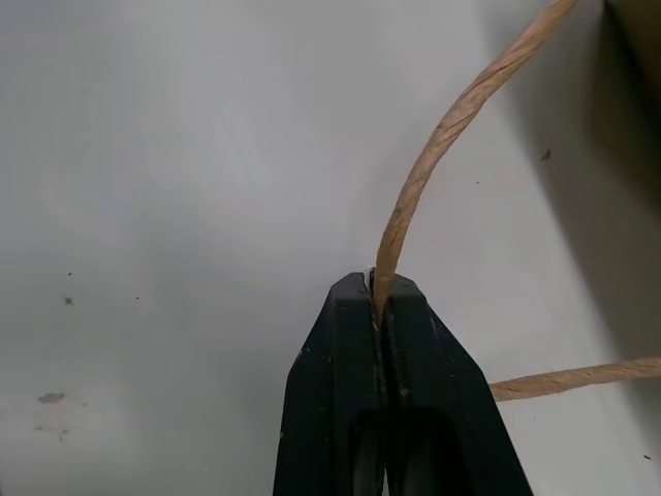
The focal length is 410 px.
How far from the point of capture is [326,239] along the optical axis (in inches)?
4.20

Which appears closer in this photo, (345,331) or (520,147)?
(345,331)

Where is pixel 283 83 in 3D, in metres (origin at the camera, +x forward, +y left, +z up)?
(0.112, 0.011, 0.045)

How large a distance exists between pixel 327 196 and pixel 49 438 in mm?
87

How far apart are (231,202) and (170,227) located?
0.053 feet

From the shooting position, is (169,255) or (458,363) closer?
(458,363)

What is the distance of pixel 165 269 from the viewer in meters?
0.100

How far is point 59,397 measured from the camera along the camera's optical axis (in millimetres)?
93

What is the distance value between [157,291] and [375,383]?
6.1 centimetres

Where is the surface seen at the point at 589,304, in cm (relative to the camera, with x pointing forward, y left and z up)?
(12.0, -7.9, -1.7)

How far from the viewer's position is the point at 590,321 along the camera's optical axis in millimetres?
118

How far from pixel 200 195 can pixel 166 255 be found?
0.017 meters

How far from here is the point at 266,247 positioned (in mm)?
104

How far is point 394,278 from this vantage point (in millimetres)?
83

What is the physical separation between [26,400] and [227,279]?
53 mm

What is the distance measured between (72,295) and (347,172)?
0.245 feet

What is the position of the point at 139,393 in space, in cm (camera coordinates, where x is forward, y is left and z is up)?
(9.5, 4.4, -3.4)

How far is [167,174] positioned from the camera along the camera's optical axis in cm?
10.3

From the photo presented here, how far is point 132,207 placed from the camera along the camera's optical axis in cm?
10.1

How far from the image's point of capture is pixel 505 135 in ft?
0.392

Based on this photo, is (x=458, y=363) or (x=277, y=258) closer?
(x=458, y=363)
